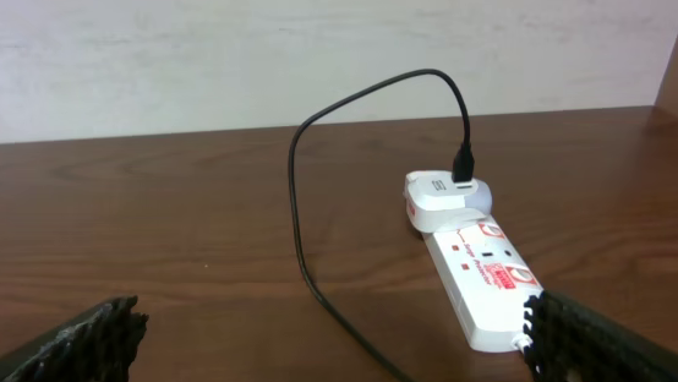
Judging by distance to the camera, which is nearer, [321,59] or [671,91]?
[321,59]

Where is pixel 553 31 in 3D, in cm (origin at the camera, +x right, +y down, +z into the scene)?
(30.2, -22.5, 56.5)

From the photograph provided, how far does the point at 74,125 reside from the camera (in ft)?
1.893

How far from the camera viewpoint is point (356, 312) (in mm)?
299

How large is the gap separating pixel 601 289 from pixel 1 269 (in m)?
0.525

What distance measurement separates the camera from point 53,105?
559 mm

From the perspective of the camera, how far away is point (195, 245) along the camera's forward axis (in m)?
0.376

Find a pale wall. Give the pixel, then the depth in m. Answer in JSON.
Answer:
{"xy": [304, 43], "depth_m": 0.546}

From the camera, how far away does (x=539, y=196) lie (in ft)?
1.416

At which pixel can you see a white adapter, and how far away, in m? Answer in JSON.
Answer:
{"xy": [438, 196], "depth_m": 0.334}

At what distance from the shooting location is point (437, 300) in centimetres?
30.6

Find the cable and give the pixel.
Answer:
[295, 216]

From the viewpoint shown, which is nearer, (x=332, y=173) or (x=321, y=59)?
(x=332, y=173)

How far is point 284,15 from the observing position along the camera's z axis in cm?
52.5

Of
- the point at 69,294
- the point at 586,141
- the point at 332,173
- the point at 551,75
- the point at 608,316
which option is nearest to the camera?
the point at 608,316

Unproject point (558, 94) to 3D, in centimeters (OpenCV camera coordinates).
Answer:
(33.7, -14.8, 61.7)

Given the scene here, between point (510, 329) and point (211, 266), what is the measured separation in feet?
0.798

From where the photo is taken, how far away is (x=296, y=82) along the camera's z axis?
1.883 ft

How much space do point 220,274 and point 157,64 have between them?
14.02 inches

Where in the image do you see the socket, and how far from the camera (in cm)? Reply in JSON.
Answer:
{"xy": [475, 263], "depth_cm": 30.2}

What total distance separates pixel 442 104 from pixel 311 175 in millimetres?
258
